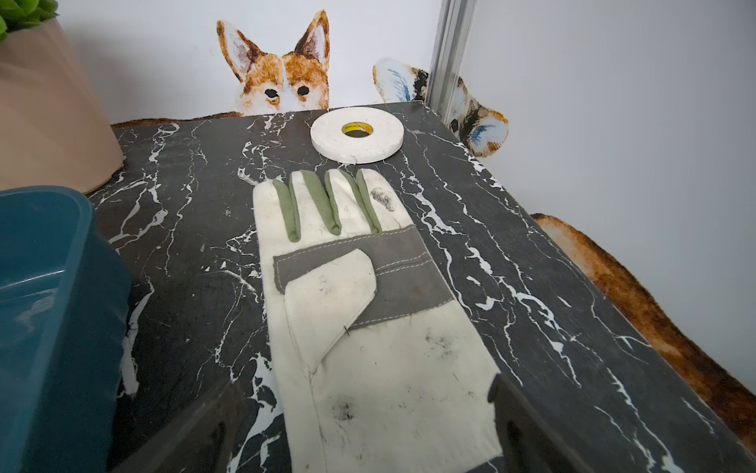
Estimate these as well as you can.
Question: What advance is still needed to bring the fingertips level with the teal storage box located at (64, 274)? I need it in inches. Reply in plain English.
Answer: Projected onto the approach axis, the distance from the fingertips to the teal storage box located at (64, 274) comes to 1.7 in.

Question: What lateral correction lines the TCP up with the teal storage box located at (64, 274)? I need it in inches. Reply in plain English.
Answer: To line the gripper up with the teal storage box located at (64, 274), it needs to move 5.8 in to the left.

Question: need the TCP aimed at the teal storage box located at (64, 274), camera frame up or down? Reply in plain English.
Answer: To point right at the teal storage box located at (64, 274), the image-frame shift for the gripper is up.

